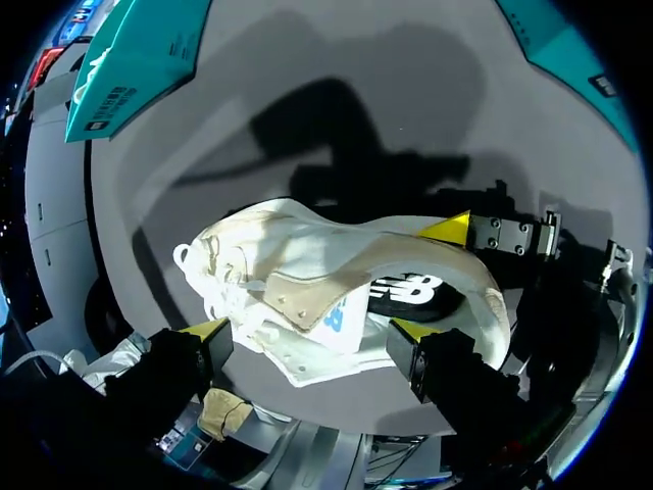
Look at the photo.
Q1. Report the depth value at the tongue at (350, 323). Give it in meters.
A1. roughly 0.111 meters

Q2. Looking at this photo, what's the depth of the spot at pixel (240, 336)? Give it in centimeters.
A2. roughly 13.9 centimeters

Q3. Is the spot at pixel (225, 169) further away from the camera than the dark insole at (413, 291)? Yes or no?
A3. yes

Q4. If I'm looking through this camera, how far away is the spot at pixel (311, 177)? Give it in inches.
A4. roughly 7.4 inches

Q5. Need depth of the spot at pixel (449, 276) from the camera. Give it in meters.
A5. roughly 0.094 meters

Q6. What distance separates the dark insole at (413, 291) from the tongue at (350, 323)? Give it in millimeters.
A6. roughly 66 millimeters

